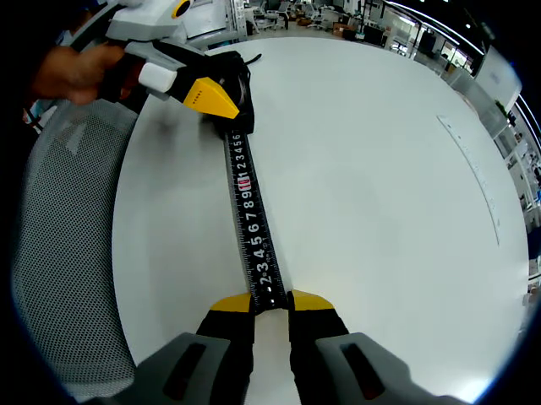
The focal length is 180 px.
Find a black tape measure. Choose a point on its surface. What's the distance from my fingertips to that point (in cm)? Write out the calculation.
Where the fingertips would meet: pixel (279, 290), depth ≈ 12.5 cm
Black tape measure: pixel (259, 263), depth ≈ 12.0 cm
Ahead = object depth − fingertip depth = 12.0 − 12.5 = -0.5 cm
Right of the fingertips ≈ -1.4 cm
Down from the fingertips ≈ -2.3 cm
Straight-line distance = √(ahead² + right² + down²) = √((-0.5)² + (-1.4)² + (-2.3)²) = 2.7 cm
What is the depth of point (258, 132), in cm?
18.6
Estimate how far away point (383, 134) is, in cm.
18.6
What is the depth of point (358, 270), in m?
0.130
